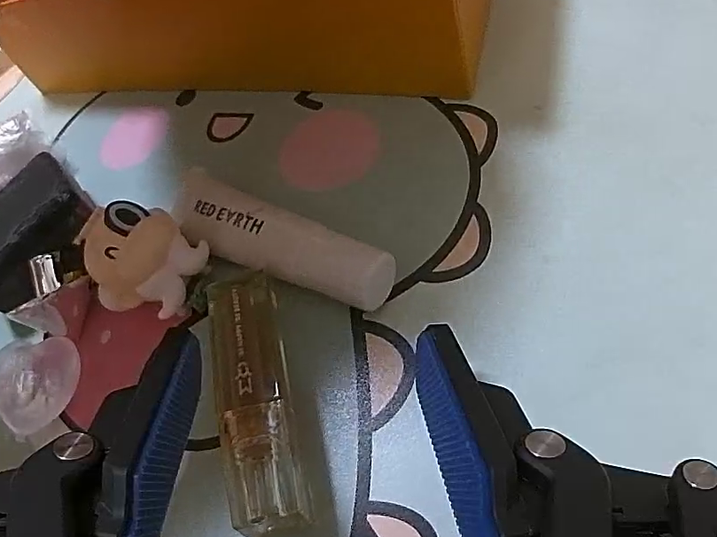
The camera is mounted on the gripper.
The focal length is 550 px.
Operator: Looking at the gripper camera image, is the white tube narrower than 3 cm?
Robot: Yes.
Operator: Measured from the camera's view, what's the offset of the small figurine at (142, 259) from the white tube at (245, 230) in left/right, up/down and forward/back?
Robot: 2.9 cm to the left, 0.8 cm down, 1.0 cm back.
